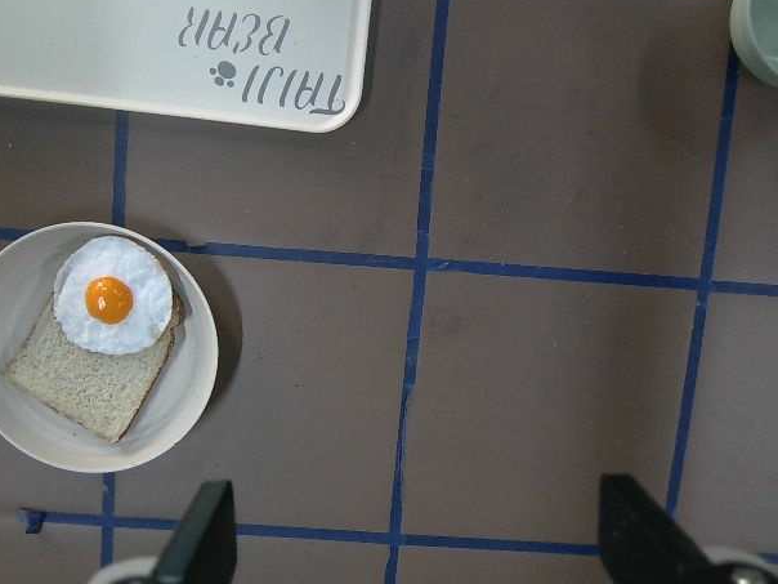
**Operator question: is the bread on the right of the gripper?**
nope

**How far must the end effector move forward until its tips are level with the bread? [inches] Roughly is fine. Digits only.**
12

